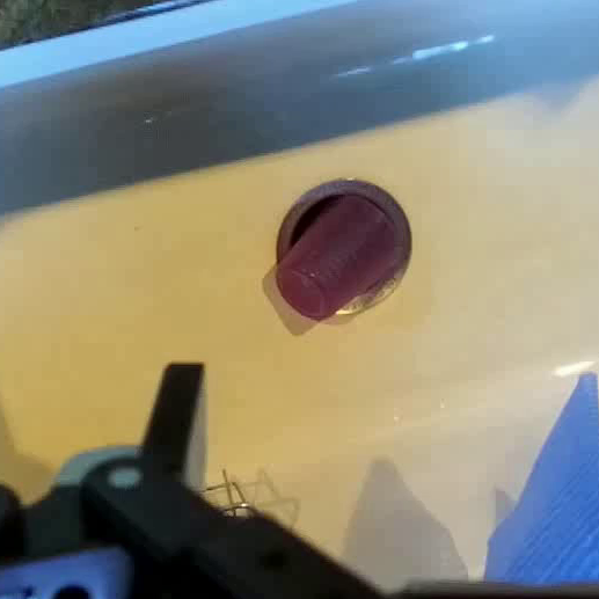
Operator: 4 centimetres wide hole, the magenta cup at <344, 255> pass or not
Options: No | Yes
Robot: No
Operator: Before I go further, how long is the magenta cup at <344, 255>?
Options: 3 centimetres | 11 centimetres | 5 centimetres
Robot: 11 centimetres
